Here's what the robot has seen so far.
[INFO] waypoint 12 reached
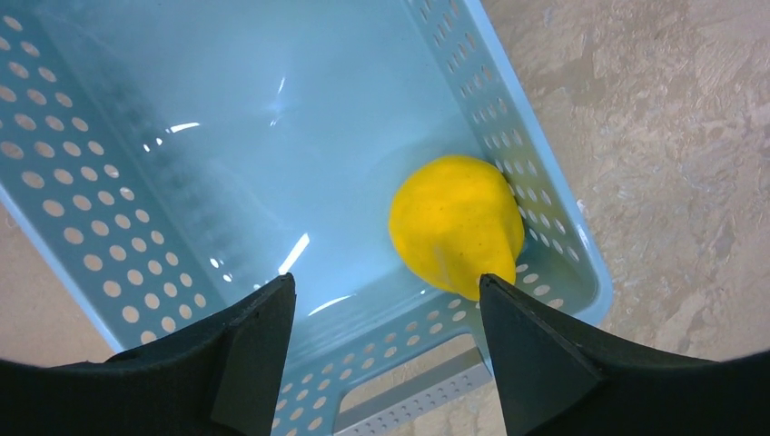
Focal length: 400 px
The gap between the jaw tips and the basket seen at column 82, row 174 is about 175 mm.
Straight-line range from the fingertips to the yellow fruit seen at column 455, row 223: 50 mm.
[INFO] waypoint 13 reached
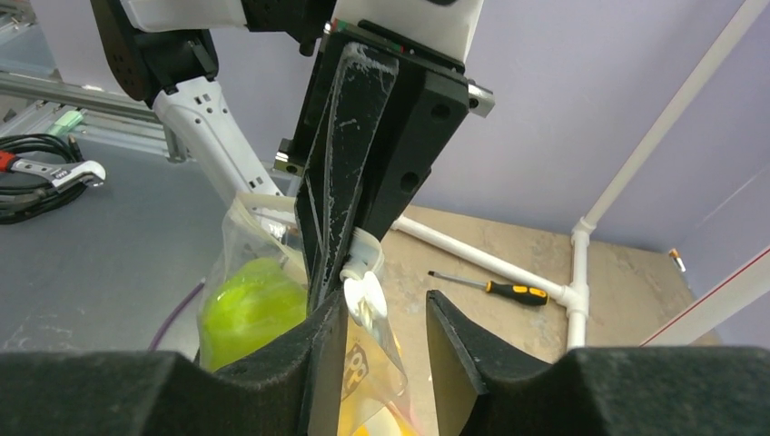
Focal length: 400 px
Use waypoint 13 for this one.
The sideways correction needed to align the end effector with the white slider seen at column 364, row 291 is 7 mm to the left.
